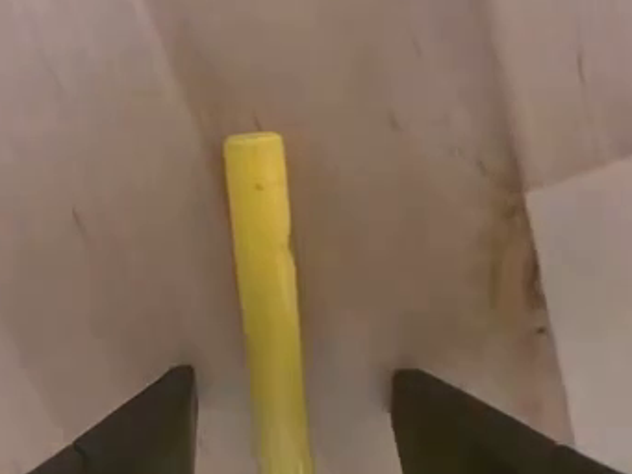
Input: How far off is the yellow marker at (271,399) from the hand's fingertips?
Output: 0.3 in.
